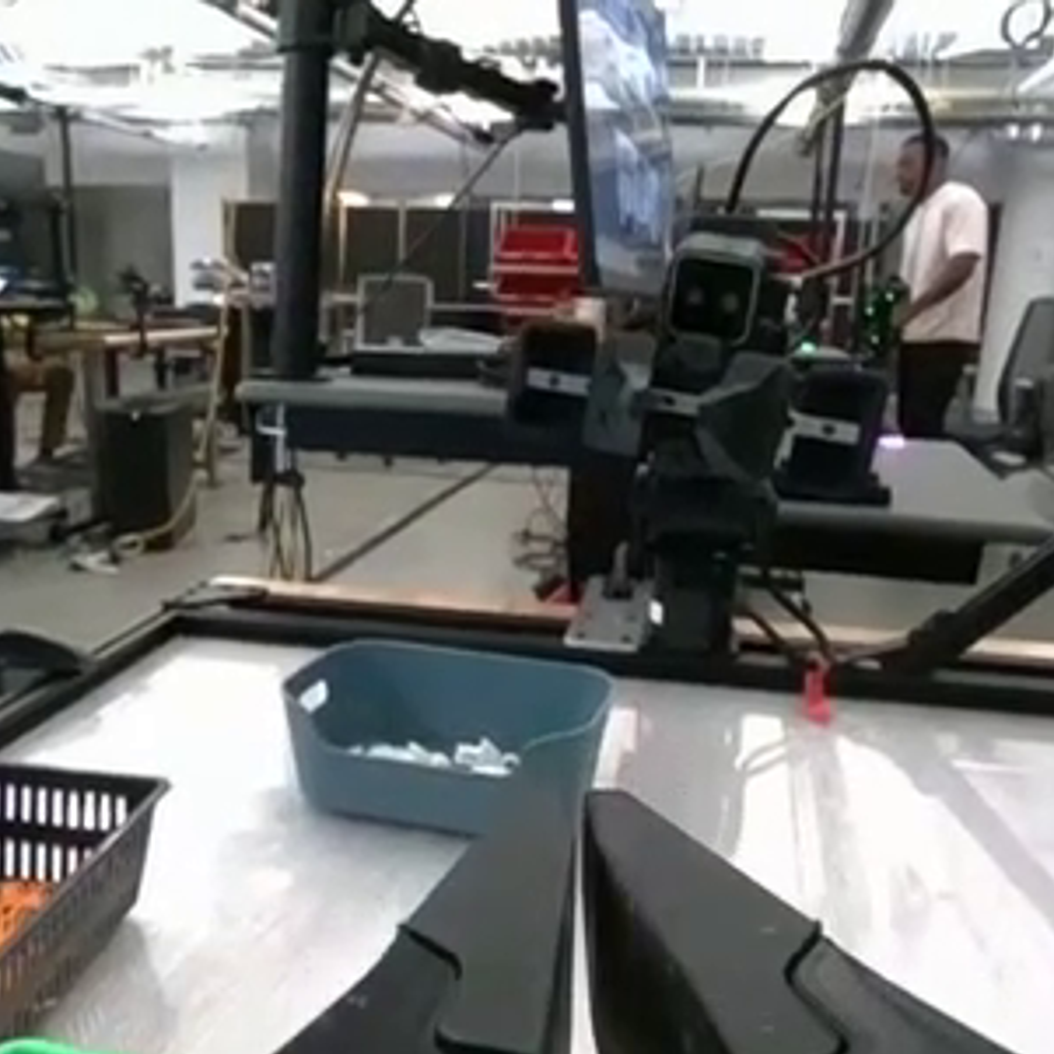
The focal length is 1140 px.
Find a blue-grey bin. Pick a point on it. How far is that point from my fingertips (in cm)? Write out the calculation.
Where the fingertips would meet: pixel (581, 839), depth: about 11.0 cm
Blue-grey bin: pixel (383, 695), depth: about 60.9 cm
Forward = object depth - fingertip depth = 60.9 - 11.0 = 49.9 cm
Right of the fingertips: about -5.9 cm
Down from the fingertips: about 1.0 cm
Distance = sqrt(forward^2 + right^2 + down^2) = sqrt(49.9^2 + (-5.9)^2 + 1.0^2) = 50.3 cm
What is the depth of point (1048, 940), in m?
0.455
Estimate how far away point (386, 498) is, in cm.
482.8
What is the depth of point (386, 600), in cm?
84.9
